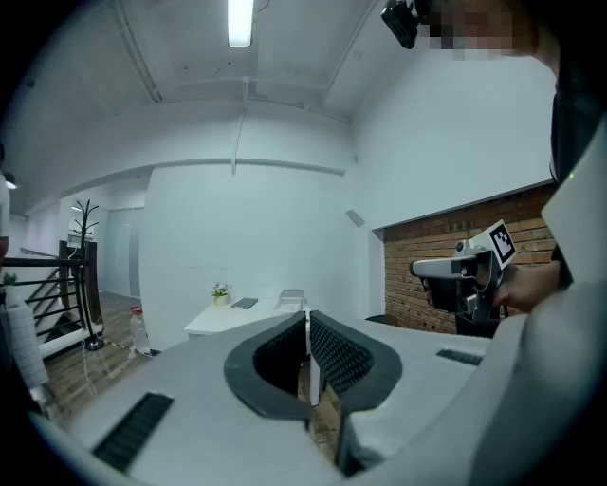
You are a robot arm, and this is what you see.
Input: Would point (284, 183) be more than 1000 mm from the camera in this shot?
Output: yes
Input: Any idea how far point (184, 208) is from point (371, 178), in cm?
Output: 198.7 cm
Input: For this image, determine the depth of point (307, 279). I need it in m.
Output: 1.405 m
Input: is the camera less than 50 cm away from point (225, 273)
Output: no
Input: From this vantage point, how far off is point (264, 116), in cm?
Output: 140.8 cm
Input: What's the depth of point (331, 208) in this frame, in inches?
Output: 61.1 in
